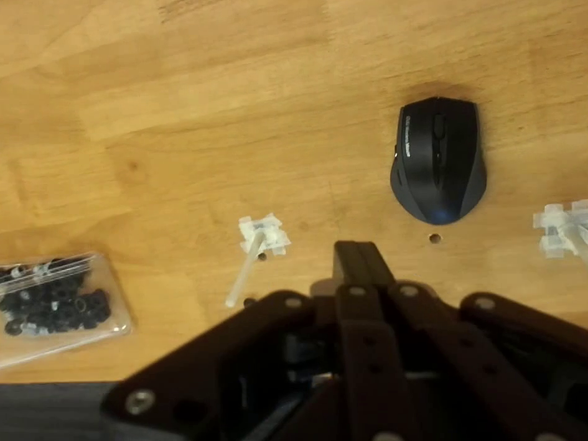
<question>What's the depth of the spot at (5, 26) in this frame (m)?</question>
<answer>It's roughly 0.397 meters from the lens.</answer>
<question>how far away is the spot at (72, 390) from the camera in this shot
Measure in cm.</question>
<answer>I'd estimate 180.8 centimeters.</answer>
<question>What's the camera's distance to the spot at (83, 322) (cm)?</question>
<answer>51.3 centimeters from the camera.</answer>
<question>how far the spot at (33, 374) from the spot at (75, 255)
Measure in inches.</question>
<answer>Looks like 9.0 inches.</answer>
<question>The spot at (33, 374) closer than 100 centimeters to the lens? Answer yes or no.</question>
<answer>yes</answer>
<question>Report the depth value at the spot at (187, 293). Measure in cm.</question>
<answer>Close to 48.5 centimeters.</answer>
